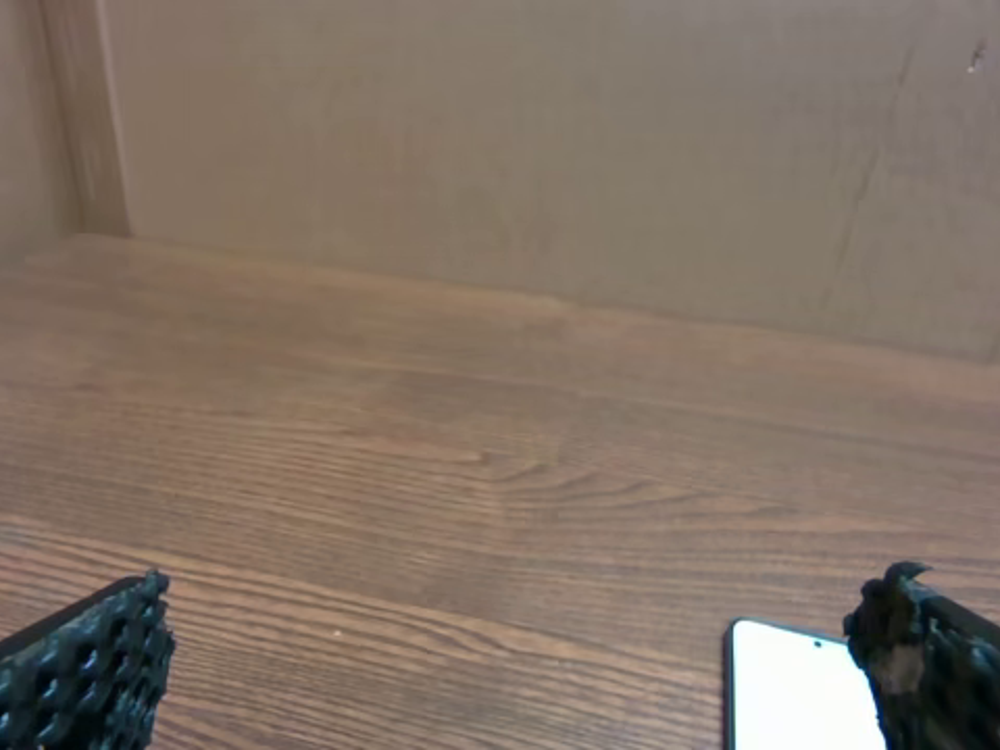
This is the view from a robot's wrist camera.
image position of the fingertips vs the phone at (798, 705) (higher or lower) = Higher
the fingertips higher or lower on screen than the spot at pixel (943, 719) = Higher
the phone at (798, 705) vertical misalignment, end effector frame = 16.9 cm down
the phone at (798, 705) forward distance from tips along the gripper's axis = 11.7 cm
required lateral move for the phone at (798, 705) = Right
